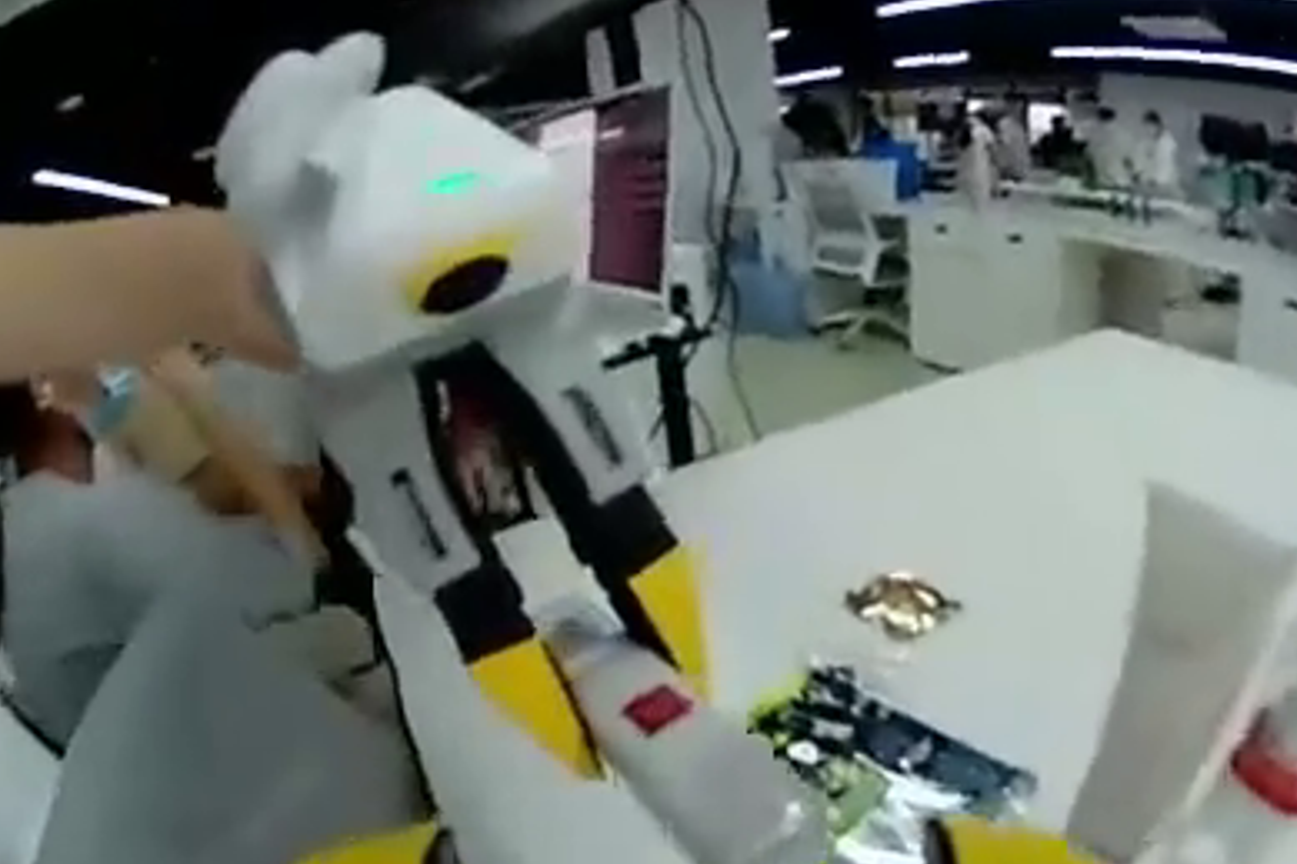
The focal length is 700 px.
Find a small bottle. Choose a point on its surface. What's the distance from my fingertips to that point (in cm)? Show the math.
Where the fingertips would meet: pixel (744, 803), depth: about 12.8 cm
Small bottle: pixel (728, 802), depth: about 14.1 cm
Forward = object depth - fingertip depth = 14.1 - 12.8 = 1.3 cm
Right of the fingertips: about -0.2 cm
Down from the fingertips: about 0.6 cm
Straight-line distance = sqrt(forward^2 + right^2 + down^2) = sqrt(1.3^2 + (-0.2)^2 + 0.6^2) = 1.4 cm
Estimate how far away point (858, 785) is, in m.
0.325
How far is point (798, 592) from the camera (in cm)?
48.4
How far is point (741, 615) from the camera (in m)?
0.468
